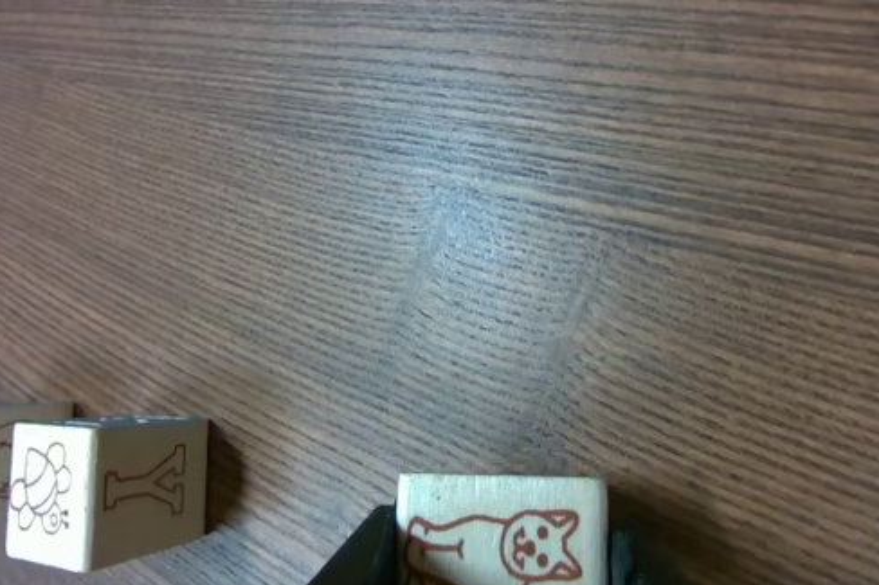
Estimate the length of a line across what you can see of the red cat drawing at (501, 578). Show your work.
True size ≈ 2.5 cm
Edges: (406, 578), (577, 578)
Apparent size = 577 - 406 = 171 px
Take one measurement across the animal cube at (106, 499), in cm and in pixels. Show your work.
True size ≈ 3.1 cm
Edges: (106, 418), (106, 564)
Apparent size = 564 - 418 = 146 px
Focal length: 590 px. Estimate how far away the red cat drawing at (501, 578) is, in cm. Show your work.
Distance from the camera = focal length · true size / apparent size = 590 · 2.5 / 171 = 8.6 cm
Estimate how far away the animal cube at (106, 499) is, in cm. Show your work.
Distance from the camera = focal length · true size / apparent size = 590 · 3.1 / 146 = 12.5 cm
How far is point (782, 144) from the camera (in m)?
0.101
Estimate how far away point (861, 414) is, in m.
0.093
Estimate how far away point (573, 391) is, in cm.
11.2
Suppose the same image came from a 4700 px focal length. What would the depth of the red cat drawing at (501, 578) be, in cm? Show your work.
Distance from the camera = focal length · true size / apparent size = 4700 · 2.5 / 171 = 68.7 cm
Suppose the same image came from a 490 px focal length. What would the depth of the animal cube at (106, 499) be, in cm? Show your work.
Distance from the camera = focal length · true size / apparent size = 490 · 3.1 / 146 = 10.4 cm
